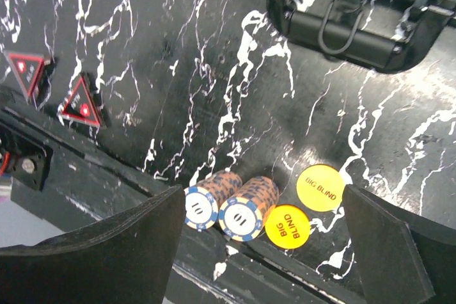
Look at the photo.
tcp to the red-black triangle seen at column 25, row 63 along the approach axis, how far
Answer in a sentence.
Counting only the direction the gripper points, the red-black triangle seen at column 25, row 63 is ahead of the jaw tips by 233 mm.
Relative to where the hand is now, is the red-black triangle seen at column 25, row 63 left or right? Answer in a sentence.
For alignment with the red-black triangle seen at column 25, row 63, the direction of travel is left.
